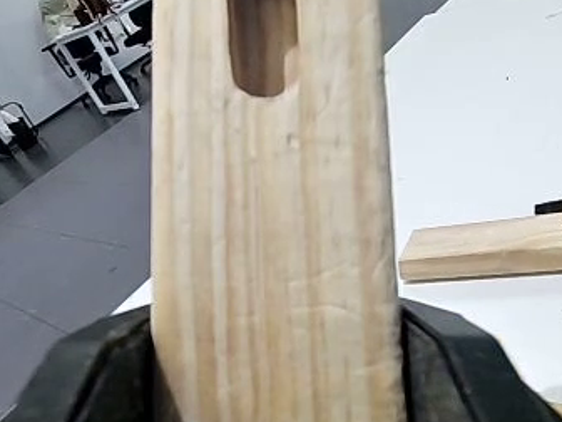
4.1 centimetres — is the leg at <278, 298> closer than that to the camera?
No
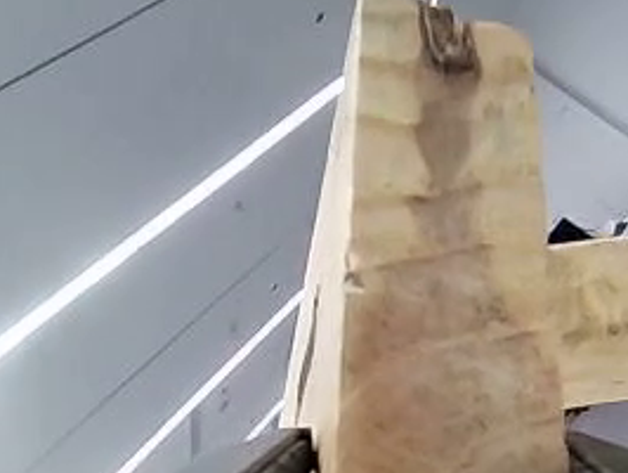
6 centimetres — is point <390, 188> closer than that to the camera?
No
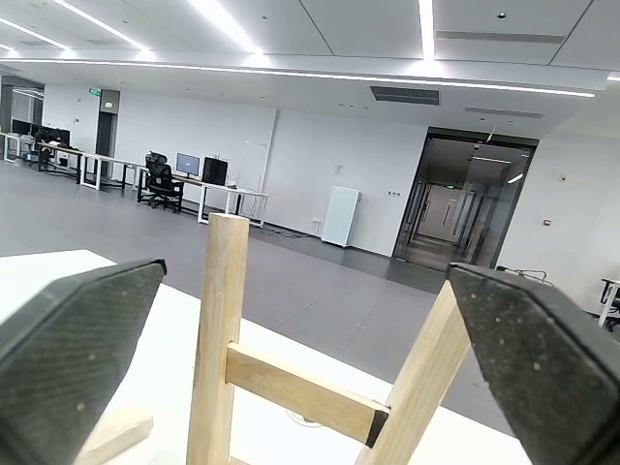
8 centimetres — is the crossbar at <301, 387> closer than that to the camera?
No
